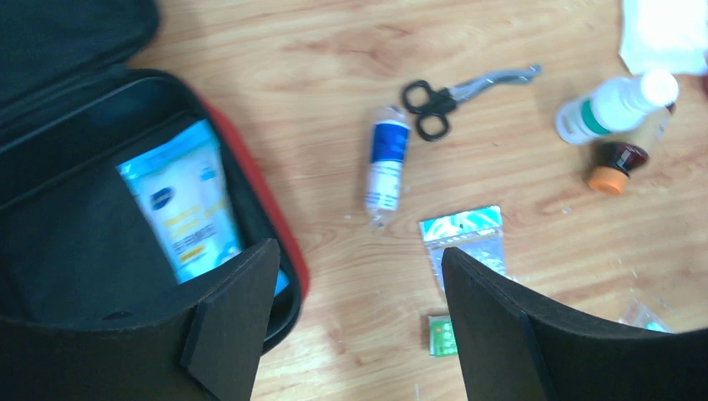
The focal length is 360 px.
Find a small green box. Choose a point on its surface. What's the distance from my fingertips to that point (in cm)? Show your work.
Where the fingertips would meet: pixel (358, 249), depth ≈ 14.9 cm
Small green box: pixel (443, 346), depth ≈ 33.2 cm
Ahead = object depth - fingertip depth = 33.2 - 14.9 = 18.3 cm
Right of the fingertips ≈ 7.8 cm
Down from the fingertips ≈ 11.3 cm
Straight-line distance = √(ahead² + right² + down²) = √(18.3² + 7.8² + 11.3²) = 22.9 cm
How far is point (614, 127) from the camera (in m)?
0.31
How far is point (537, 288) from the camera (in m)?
0.36
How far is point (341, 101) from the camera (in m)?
0.36
